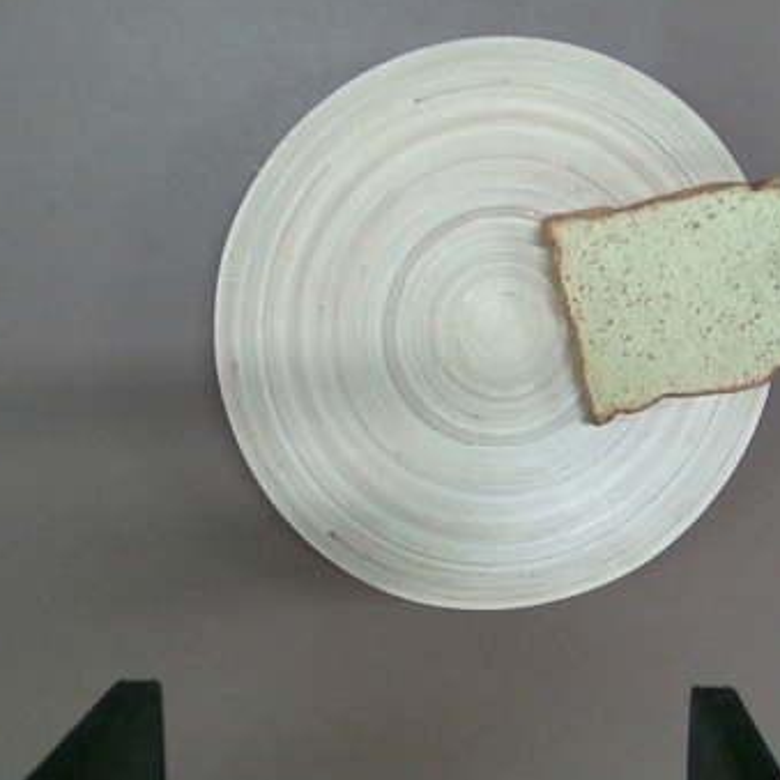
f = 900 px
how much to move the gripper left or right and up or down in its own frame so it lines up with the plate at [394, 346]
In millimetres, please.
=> 39 millimetres left and 45 millimetres up
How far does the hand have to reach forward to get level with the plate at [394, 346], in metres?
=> 0.319 metres
